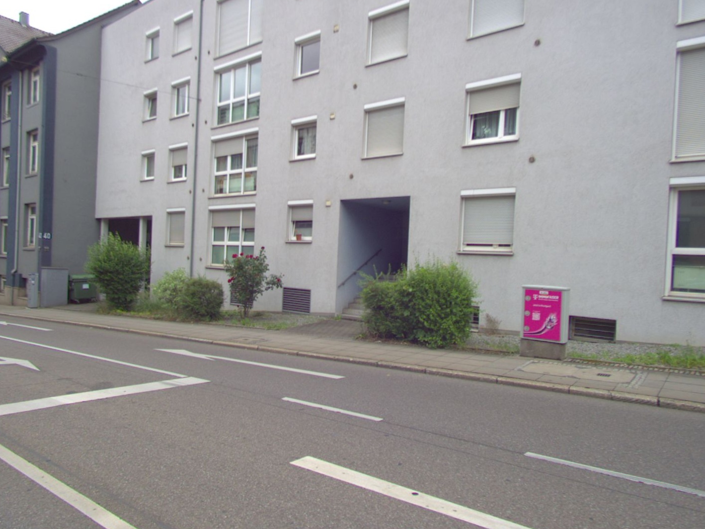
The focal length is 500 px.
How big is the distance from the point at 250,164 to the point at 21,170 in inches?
601

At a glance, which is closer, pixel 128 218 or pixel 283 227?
pixel 283 227

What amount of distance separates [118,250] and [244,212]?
5.68 meters

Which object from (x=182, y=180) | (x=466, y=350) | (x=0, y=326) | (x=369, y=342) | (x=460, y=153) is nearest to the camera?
(x=466, y=350)

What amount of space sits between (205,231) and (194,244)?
0.87m

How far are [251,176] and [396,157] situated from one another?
21.7ft

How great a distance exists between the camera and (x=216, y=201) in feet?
62.8

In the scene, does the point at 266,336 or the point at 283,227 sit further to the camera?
the point at 283,227

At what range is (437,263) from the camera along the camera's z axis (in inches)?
439

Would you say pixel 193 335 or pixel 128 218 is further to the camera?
pixel 128 218

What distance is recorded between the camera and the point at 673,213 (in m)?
10.9

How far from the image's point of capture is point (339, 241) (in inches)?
619

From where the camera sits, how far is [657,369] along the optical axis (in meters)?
8.41

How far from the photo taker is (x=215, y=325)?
14.9 meters

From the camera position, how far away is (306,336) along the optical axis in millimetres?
12330

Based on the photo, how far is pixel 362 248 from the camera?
660 inches

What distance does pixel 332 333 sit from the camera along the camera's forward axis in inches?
516

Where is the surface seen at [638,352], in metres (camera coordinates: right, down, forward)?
(5.36, 1.61, 9.96)

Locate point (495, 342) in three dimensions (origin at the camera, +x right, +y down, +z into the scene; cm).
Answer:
(288, 155, 1041)

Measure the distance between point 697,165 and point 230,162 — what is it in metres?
14.5

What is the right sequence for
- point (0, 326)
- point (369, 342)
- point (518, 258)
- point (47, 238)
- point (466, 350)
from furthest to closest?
point (47, 238), point (0, 326), point (518, 258), point (369, 342), point (466, 350)

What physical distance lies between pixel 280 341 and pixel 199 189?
10.4m

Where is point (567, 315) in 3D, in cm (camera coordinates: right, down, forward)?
(376, 88, 916)
